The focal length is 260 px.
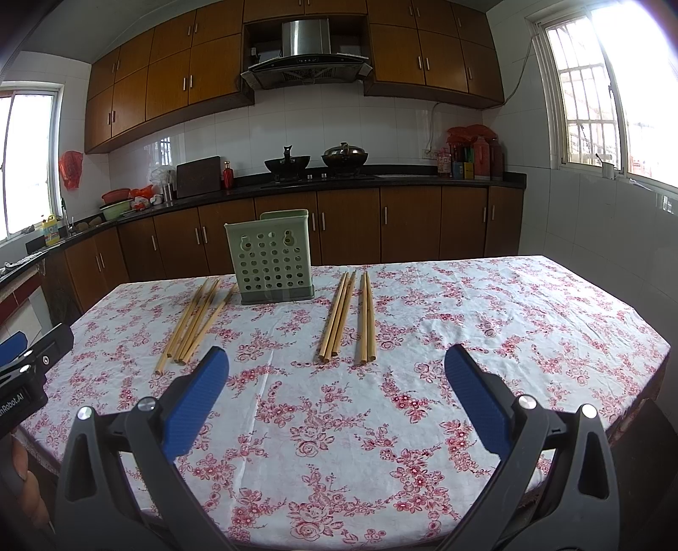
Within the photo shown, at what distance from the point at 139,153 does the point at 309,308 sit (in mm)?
2529

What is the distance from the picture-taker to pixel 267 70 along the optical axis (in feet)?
4.15

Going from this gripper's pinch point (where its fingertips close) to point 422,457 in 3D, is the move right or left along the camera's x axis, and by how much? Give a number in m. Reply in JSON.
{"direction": "right", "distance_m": 0.069}

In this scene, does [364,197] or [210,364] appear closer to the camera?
[210,364]

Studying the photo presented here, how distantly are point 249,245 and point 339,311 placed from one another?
0.17 m

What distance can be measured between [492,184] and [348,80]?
53.42 inches

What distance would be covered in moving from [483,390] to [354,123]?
2159mm

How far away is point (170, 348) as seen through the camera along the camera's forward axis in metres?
0.30

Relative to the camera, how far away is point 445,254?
66.81 inches

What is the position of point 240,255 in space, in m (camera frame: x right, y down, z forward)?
(-0.155, -0.034, 0.396)

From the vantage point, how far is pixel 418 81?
4.585 feet

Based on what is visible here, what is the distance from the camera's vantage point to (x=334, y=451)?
184 millimetres

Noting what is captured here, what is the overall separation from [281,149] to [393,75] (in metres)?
1.04

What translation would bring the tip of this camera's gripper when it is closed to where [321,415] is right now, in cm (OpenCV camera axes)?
(-1.7, 9.5, 9.2)

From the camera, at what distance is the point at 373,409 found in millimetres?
225

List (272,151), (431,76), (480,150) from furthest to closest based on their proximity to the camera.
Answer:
(272,151), (480,150), (431,76)

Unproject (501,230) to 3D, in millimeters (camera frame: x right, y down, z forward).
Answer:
(1216, -344, 1645)

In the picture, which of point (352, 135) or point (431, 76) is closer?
point (431, 76)

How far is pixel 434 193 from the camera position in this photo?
4.992ft

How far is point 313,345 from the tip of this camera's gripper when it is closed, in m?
0.20

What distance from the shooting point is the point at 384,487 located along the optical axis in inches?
5.85

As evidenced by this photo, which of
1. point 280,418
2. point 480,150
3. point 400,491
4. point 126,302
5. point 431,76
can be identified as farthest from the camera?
point 480,150

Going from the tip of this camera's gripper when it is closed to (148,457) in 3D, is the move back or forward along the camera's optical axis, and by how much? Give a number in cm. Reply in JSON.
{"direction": "back", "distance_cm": 8.9}

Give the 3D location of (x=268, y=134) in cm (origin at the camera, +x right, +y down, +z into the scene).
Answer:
(-55.4, -113.2, 180.0)

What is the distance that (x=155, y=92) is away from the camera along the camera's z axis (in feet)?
4.00

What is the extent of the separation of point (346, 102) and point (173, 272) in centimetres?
184.0

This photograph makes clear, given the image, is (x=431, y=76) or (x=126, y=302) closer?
(x=126, y=302)
